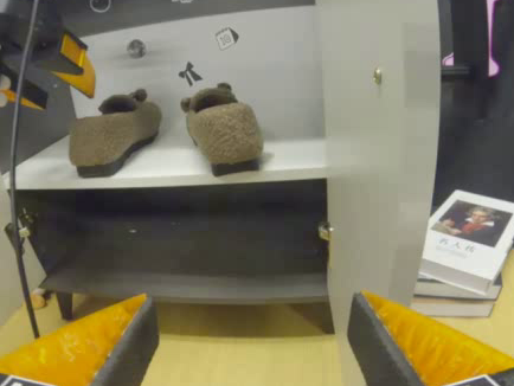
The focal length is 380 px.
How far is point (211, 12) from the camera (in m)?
0.621
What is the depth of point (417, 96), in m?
0.141
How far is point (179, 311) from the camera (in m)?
0.588
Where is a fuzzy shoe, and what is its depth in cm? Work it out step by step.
Pixel: (223, 120)
Opposite edges: (195, 143), (255, 118)
Size in pixels = sqrt((255 - 195)^2 + (143 - 118)^2) = 65 px
Actual size ≈ 7.2 cm
Depth = focal length * actual size / size in pixels = 380 * 7.2 / 65 = 42.1 cm
